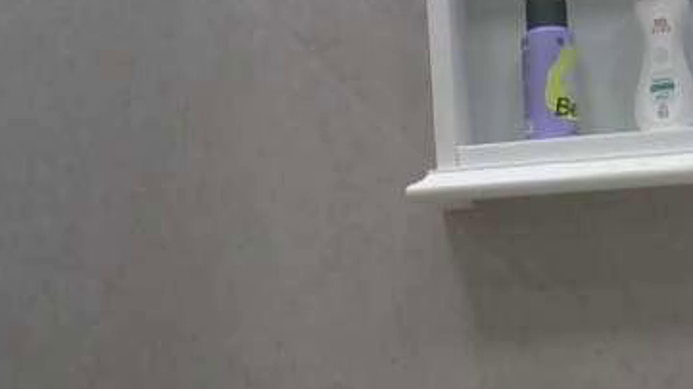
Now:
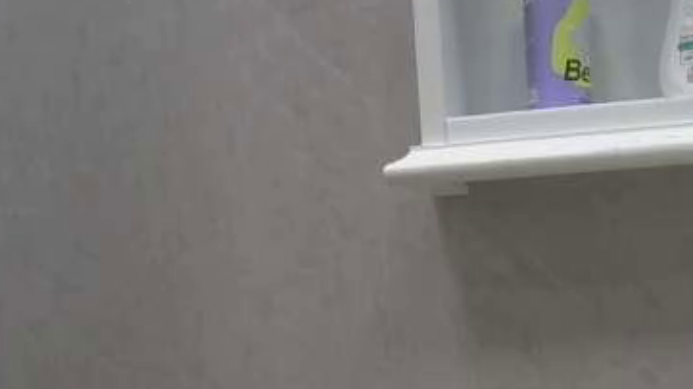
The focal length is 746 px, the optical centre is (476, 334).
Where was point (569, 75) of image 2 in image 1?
[560, 111]
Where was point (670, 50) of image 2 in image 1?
[644, 91]
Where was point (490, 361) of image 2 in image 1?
[491, 353]
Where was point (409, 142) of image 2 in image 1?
[427, 166]
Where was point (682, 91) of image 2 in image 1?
[654, 125]
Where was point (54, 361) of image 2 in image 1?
[101, 355]
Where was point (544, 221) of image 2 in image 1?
[538, 232]
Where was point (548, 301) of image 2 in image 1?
[541, 301]
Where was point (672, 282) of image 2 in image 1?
[647, 285]
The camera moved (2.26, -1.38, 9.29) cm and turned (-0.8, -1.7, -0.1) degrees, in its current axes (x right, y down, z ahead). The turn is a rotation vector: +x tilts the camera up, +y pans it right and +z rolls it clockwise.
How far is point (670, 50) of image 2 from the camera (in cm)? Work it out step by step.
Match in image 1: (644, 91)
Lens distortion: small
Without the rotation = (644, 91) rotated by (0.8, 1.7, 0.1) degrees = (669, 78)
Parallax in y = 78 - 50 = 28 px
Pixels from centre = 78 - 334 = -256 px
Depth = (focal length × move down - pixels from centre × move ahead) / parallax = (746 × (-1.38) - (-256) × 9.29) / 28 = (-1029.48 - (-2378.24)) / 28 = 1348.76 / 28 = 48.2 cm
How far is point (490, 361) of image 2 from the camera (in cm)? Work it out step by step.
Match in image 1: (491, 353)
Lens distortion: small
Without the rotation = (491, 353) rotated by (0.8, 1.7, 0.1) degrees = (513, 343)
Parallax in x = 513 - 490 = 23 px
Pixels from centre = 513 - 476 = 37 px
Depth = (focal length × move right - pixels from centre × move ahead) / parallax = (746 × 2.26 - 37 × 9.29) / 23 = (1685.96 - 343.73) / 23 = 1342.23 / 23 = 58.4 cm
